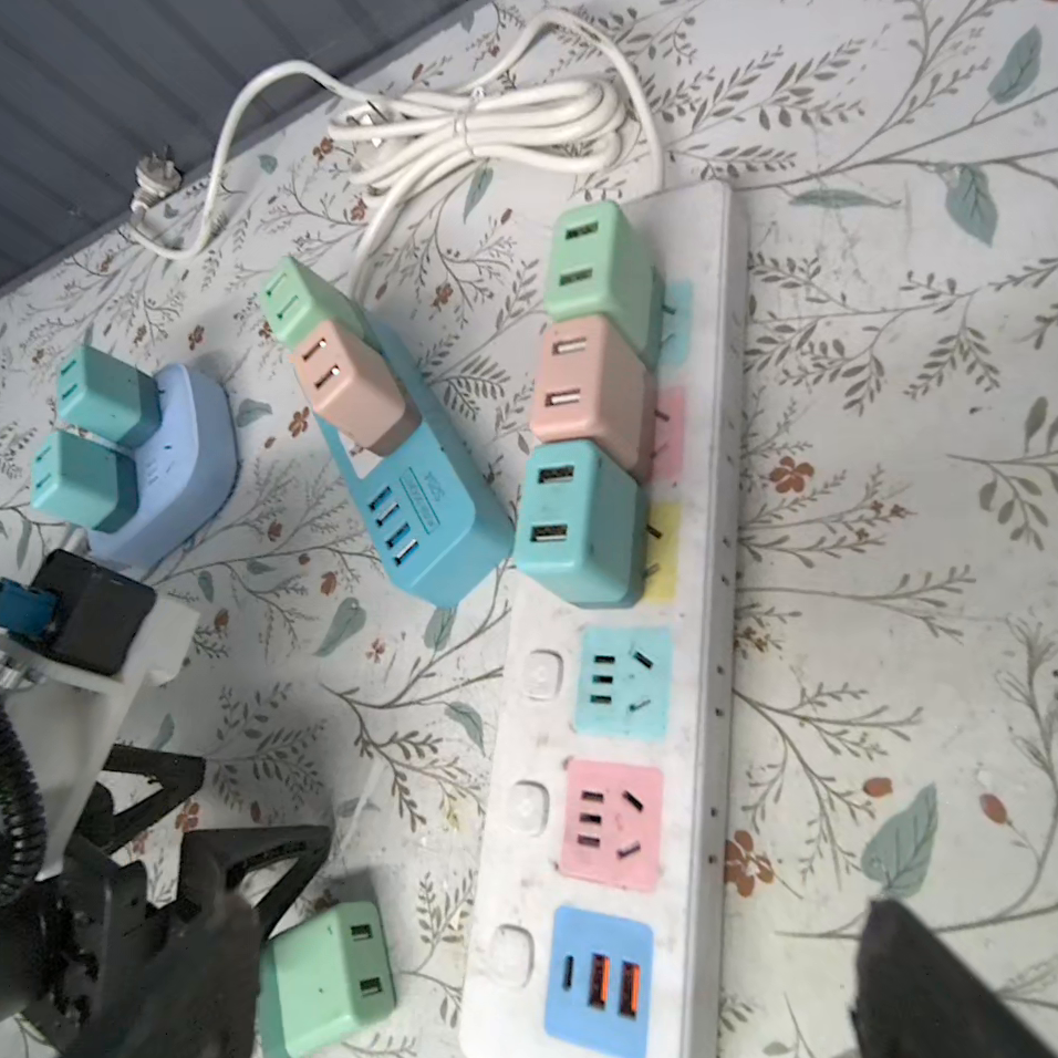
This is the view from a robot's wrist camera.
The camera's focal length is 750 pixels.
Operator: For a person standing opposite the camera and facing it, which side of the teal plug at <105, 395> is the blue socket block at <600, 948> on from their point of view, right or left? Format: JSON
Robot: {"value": "left"}
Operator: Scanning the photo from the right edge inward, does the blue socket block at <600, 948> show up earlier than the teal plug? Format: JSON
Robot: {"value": "yes"}
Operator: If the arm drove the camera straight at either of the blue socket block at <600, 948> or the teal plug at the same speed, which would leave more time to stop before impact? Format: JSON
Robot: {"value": "the teal plug"}
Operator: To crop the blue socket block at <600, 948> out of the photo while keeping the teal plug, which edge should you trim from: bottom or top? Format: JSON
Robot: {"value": "bottom"}
